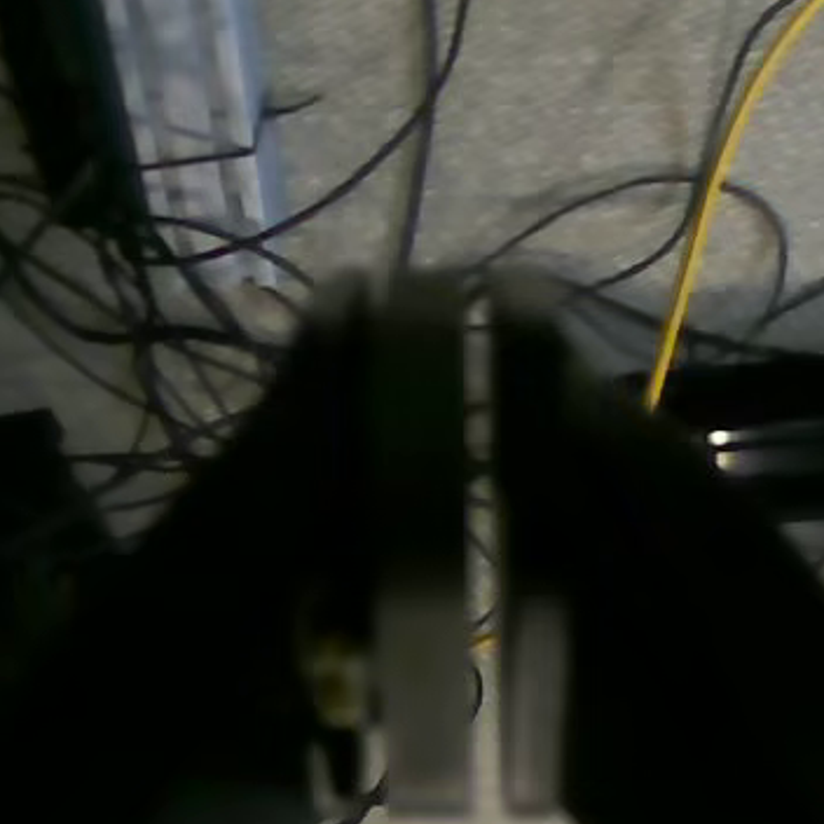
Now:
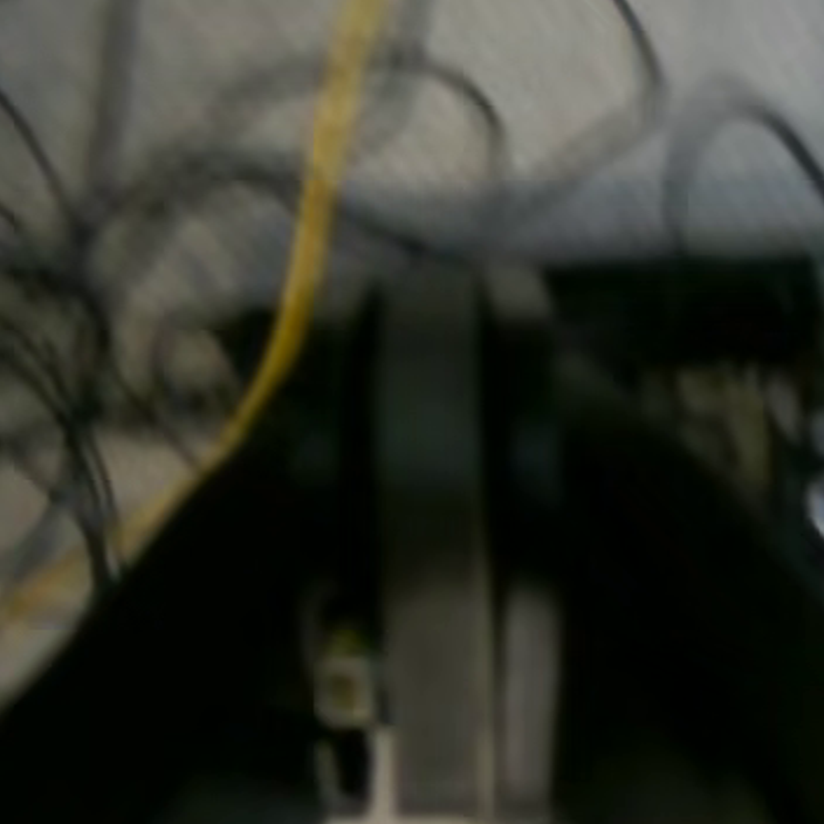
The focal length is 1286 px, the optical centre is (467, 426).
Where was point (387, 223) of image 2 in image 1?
[663, 315]
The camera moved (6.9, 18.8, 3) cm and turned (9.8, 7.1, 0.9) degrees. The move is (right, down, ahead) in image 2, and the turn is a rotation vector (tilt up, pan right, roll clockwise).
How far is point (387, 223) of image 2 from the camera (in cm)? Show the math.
Match in image 1: (663, 315)
Lens distortion: small
Without the rotation = (663, 315) rotated by (-9.8, -7.1, -0.9) degrees = (502, 534)
Shift in y = 534 - 223 = 311 px
Pixels from centre = 534 - 426 = 108 px
Depth = (focal length * move down - pixels from centre * move ahead) / shift = (1286 * 18.8 - 108 * 3) / 311 = (24176.8 - 324) / 311 = 23852.8 / 311 = 76.7 cm
